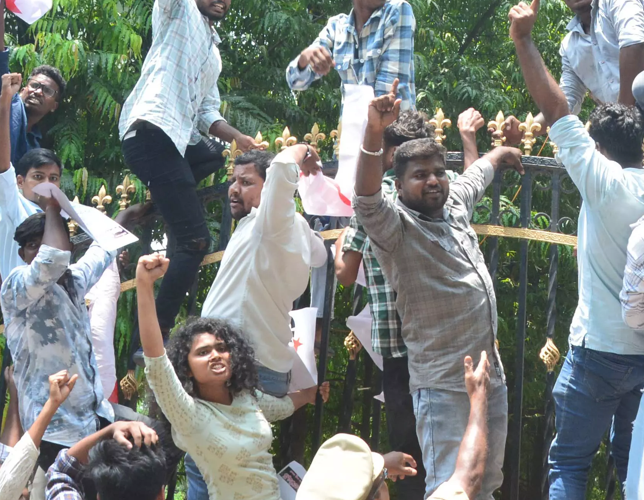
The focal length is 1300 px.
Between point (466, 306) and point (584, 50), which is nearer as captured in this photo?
point (466, 306)

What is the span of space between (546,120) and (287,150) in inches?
50.3

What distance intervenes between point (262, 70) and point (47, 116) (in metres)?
3.08

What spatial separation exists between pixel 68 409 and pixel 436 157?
75.8 inches

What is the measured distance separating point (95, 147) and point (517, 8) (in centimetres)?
631

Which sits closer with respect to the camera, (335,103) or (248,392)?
(248,392)

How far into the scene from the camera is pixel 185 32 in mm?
6436

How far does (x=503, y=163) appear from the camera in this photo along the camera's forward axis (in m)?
5.81

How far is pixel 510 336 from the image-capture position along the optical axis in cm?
1287

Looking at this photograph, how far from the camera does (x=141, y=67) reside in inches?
412

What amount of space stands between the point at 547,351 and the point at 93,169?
639cm

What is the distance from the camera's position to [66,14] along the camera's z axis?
35.0 ft

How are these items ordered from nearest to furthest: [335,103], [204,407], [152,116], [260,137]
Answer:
[204,407] < [152,116] < [260,137] < [335,103]

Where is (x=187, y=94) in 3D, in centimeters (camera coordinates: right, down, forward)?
(-65, -76, 644)

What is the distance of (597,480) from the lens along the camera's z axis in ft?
46.8

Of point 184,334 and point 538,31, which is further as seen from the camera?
point 538,31

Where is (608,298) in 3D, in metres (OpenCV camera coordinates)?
(1.16, 0.20, 5.22)

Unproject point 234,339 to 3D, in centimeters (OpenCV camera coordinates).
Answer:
(-34, 35, 520)

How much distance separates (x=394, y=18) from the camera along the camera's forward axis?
6.35m

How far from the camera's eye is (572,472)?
5.23 m

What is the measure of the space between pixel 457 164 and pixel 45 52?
492 cm

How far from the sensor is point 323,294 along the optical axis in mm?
6310

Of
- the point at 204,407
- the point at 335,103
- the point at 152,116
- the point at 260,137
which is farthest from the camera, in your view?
the point at 335,103
